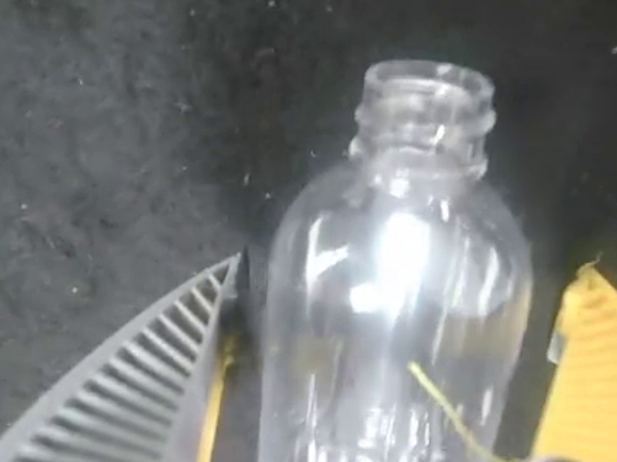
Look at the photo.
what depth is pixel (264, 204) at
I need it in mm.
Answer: About 134 millimetres from the camera.
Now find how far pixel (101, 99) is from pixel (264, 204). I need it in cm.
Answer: Around 4 centimetres.
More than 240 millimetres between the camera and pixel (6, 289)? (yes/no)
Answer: No
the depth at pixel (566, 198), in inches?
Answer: Looks like 5 inches.
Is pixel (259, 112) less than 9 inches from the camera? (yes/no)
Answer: Yes
